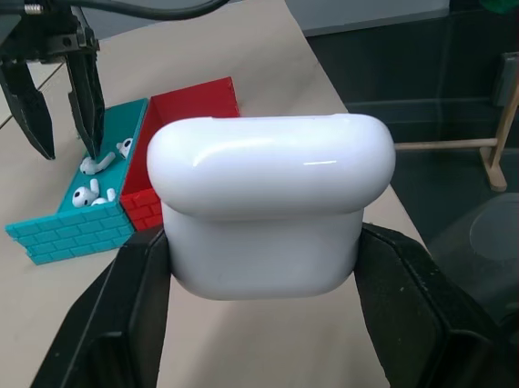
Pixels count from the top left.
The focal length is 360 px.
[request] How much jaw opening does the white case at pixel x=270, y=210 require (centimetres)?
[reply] The physical width of the white case at pixel x=270, y=210 comes out to 4.7 centimetres.
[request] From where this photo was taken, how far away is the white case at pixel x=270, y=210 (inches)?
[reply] Measured from the camera, the white case at pixel x=270, y=210 is 2.9 inches away.
